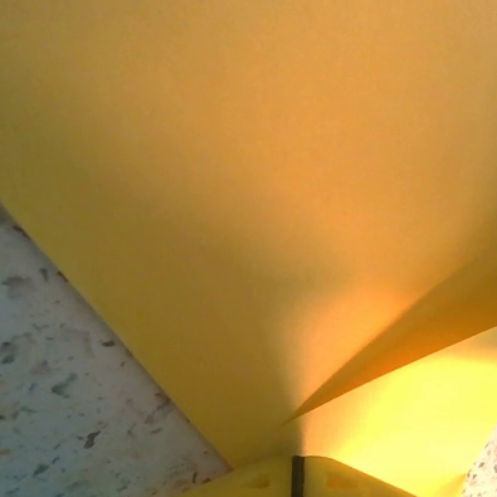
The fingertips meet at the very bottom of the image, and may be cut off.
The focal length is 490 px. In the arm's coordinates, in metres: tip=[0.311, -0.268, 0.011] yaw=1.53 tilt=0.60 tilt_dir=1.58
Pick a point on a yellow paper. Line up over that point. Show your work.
Yellow paper: at (301, 198)
Where the gripper would land: (292, 474)
Gap right in the picture ≈ 0.001 m
Gap up in the picture ≈ 0.054 m
Picture right, in the arm's axes = (cos(yaw), sin(yaw)) = (cos(1.53), sin(1.53)) = (0.041, 0.999)
Picture up, in the arm's axes = (-sin(yaw), cos(yaw)) = (-0.999, 0.041)
Move = gap right × picture right + gap up × picture up = 0.001 × (0.041, 0.999) + 0.054 × (-0.999, 0.041) = (-0.054, 0.003) m
Goal = tip + move = (0.311, -0.268) + (-0.054, 0.003) = (0.257, -0.265) m
Distance to move = √((-0.054)² + 0.003²) = 0.054 m
Lined up to begin with (within 0.02 m)? 0.054 ≥ 0.02, so no
